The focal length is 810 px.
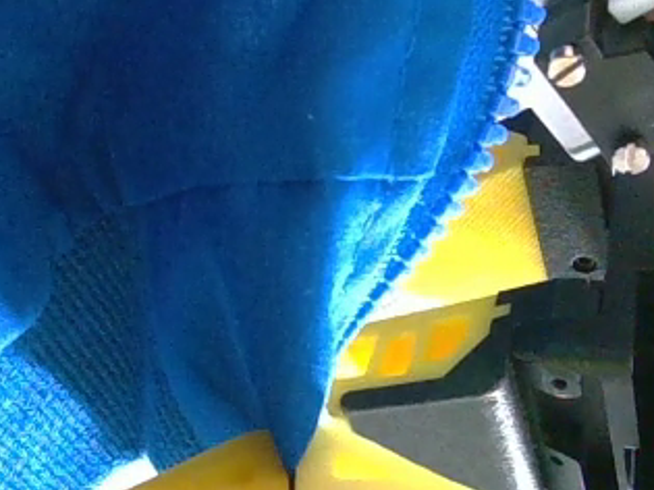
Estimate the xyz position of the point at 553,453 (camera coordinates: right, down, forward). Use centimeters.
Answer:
(4.3, 3.9, 15.9)

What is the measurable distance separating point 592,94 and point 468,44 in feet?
0.078

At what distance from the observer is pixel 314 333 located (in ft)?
0.310

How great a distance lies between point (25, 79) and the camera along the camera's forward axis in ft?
0.384

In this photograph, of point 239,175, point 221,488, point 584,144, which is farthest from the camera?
point 584,144

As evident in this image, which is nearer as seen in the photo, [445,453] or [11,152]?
[11,152]

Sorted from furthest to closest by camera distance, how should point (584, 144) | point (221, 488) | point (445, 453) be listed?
point (445, 453), point (584, 144), point (221, 488)

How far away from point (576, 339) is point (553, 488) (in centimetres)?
3.8

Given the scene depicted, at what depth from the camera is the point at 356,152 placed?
0.110 metres

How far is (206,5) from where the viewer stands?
0.113m

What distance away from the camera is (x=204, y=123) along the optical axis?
11.2 cm

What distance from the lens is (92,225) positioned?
4.80 inches

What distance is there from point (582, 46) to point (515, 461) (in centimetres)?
7.8

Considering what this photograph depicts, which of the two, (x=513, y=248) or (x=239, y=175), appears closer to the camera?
(x=239, y=175)

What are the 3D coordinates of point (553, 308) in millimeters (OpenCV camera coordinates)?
(41, 11, 153)

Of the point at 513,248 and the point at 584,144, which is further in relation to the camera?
the point at 513,248

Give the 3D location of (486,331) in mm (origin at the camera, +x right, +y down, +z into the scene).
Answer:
(30, 16, 157)

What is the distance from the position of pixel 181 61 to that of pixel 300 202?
0.028 metres

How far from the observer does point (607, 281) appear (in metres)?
0.150

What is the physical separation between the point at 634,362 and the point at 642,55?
0.184 ft

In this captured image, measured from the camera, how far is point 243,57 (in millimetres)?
111

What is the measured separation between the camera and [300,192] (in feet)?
0.353
